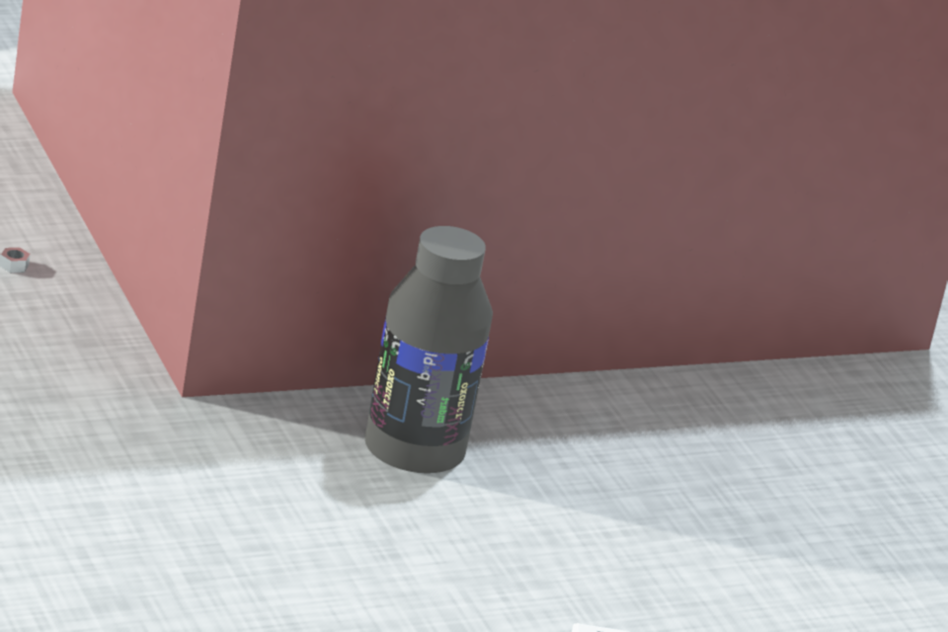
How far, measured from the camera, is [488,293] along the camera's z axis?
5.893ft

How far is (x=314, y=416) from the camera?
5.799 ft

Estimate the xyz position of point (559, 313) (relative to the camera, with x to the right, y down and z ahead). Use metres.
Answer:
(0.041, -0.001, 1.818)

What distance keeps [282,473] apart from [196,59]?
192 millimetres

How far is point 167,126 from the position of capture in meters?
1.76

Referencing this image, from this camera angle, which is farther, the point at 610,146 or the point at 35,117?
the point at 35,117

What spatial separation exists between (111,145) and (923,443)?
42.1 centimetres

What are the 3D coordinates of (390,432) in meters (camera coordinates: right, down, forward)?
(-0.038, 0.053, 1.734)

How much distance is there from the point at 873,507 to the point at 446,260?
24.6cm

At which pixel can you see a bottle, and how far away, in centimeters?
(432, 355), 170.8 centimeters

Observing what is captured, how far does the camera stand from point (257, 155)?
1.71m

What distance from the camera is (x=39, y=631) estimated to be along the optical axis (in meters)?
1.59

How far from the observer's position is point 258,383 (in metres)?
1.77

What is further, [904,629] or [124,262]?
[124,262]

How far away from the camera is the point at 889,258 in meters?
1.88

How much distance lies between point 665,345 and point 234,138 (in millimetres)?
271

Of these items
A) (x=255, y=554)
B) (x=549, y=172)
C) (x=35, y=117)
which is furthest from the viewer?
(x=35, y=117)

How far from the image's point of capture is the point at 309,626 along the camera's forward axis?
1621 millimetres
